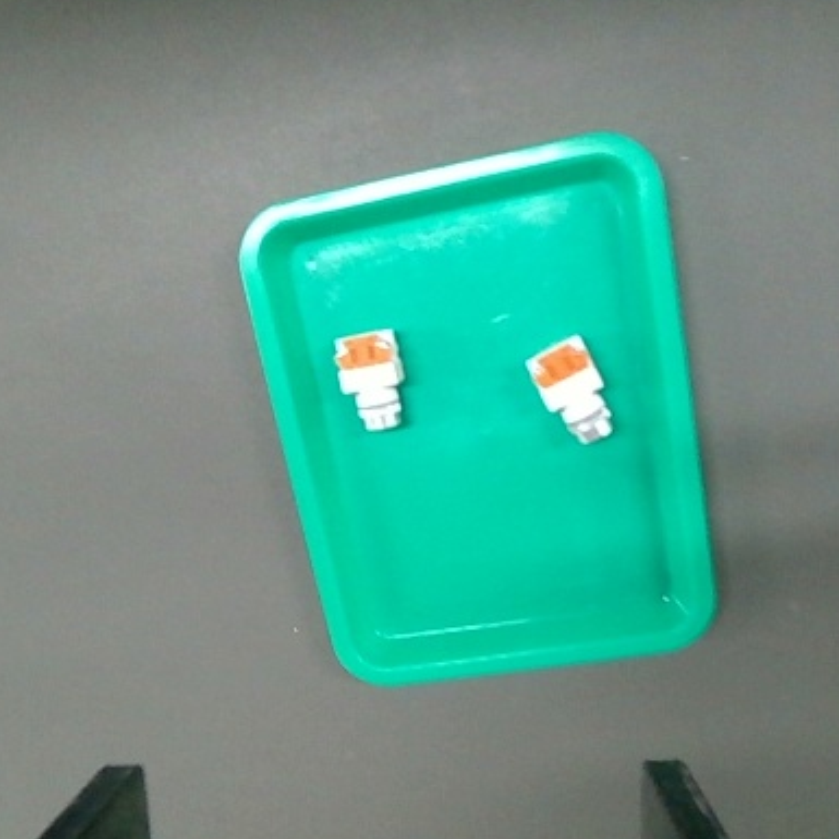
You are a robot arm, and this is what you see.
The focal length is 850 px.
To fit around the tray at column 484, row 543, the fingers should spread 26.2 cm.
